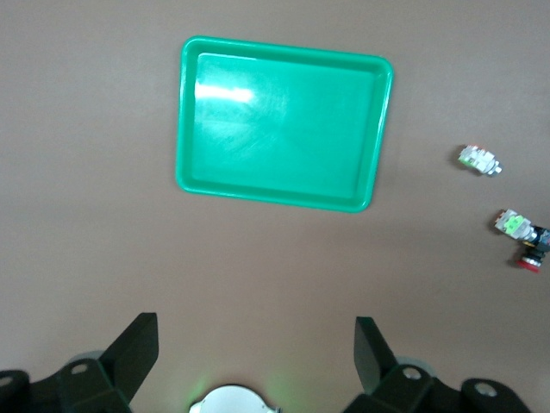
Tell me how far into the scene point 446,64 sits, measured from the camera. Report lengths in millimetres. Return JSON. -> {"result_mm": 538}
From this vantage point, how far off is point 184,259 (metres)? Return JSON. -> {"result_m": 0.638}
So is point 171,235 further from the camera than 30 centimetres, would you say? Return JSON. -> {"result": true}
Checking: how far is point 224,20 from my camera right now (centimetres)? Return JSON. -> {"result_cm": 53.7}
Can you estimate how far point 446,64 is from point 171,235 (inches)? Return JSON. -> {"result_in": 22.0}
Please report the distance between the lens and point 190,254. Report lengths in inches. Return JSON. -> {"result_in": 25.0}
